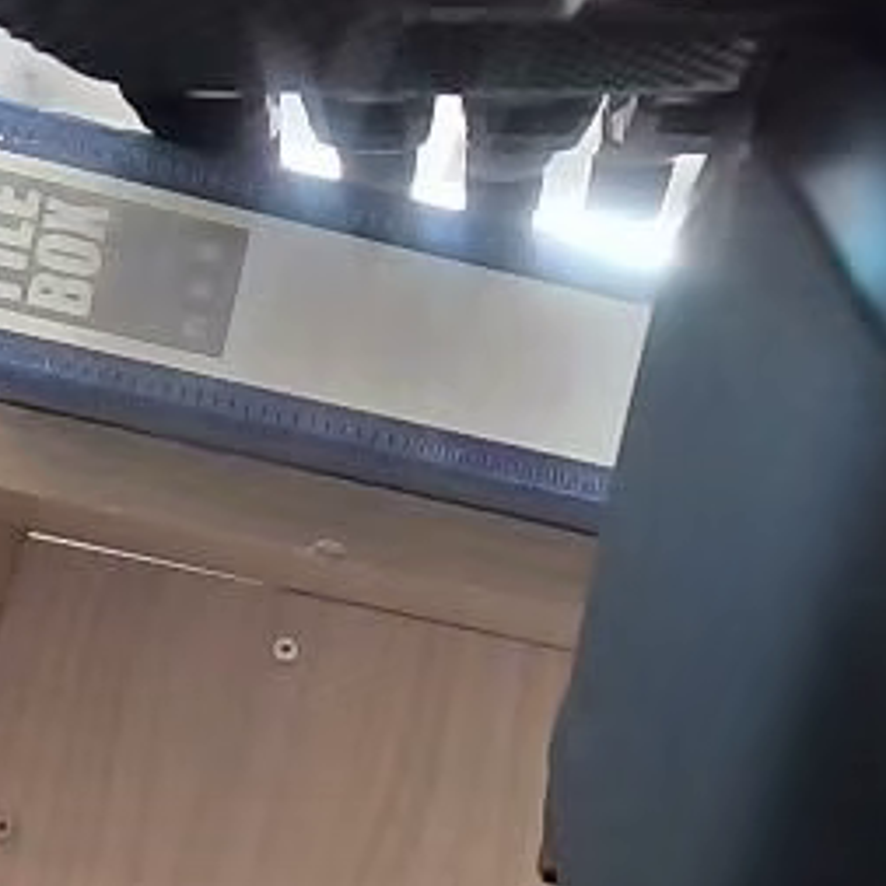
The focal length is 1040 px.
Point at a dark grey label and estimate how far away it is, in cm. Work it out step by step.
Pixel: (33, 246)
Opposite edges: (64, 324), (93, 195)
Apparent span = √((93 − 64)² + (324 − 195)²) = 132 px
Actual span ≈ 1.8 cm
Distance = focal length × actual span ÷ apparent span = 1040 × 1.8 ÷ 132 = 14.2 cm
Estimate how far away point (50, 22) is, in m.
0.068
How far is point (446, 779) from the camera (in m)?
0.482
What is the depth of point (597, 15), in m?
0.062
